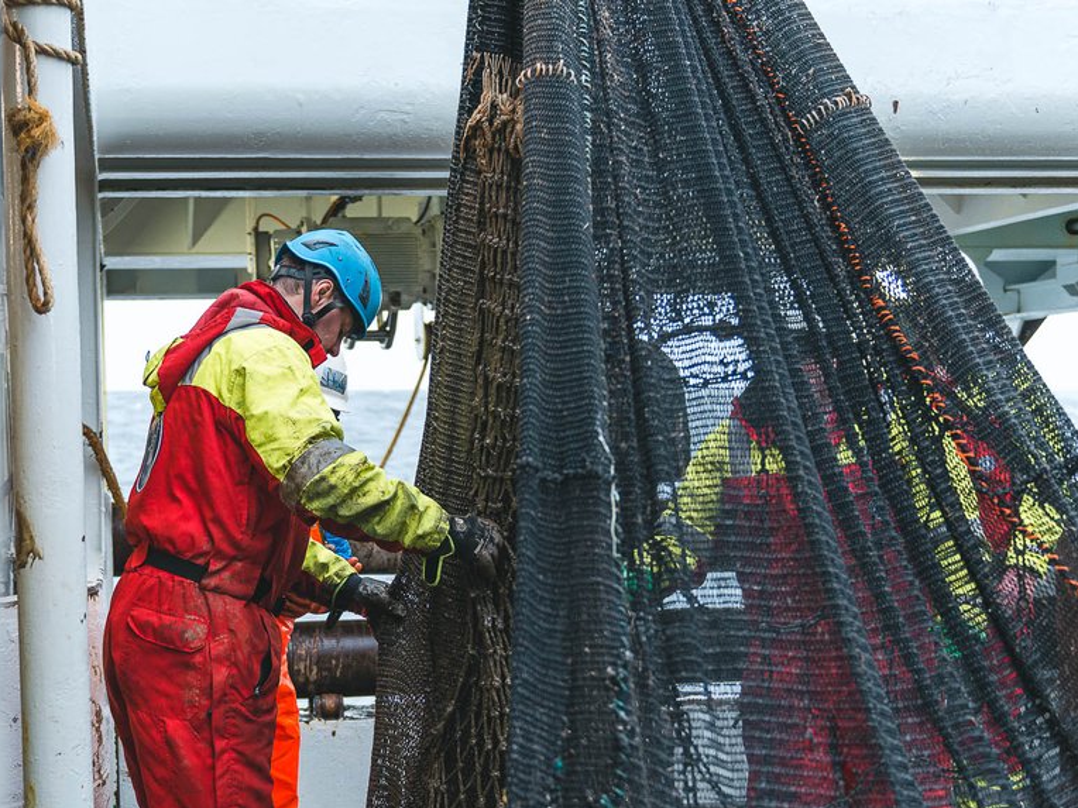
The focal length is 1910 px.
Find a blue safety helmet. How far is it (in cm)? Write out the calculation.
Position in the image: (339, 270)
Edge pixels: (291, 239), (383, 305)
Size in the image = √((383 − 291)² + (305 − 239)²) = 113 px
Real size ≈ 26.6 cm
Distance from the camera = focal length × real size / size in the image = 1910 × 26.6 / 113 = 449.6 cm
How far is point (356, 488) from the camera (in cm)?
389.7
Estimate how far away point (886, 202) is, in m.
3.320
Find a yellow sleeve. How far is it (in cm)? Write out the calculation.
Position in the image: (322, 450)
Edge pixels: (229, 339), (419, 550)
Size in the image = √((419 − 229)² + (550 − 339)²) = 284 px
Real size ≈ 60.3 cm
Distance from the camera = focal length × real size / size in the image = 1910 × 60.3 / 284 = 405.5 cm
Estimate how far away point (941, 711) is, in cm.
314.2
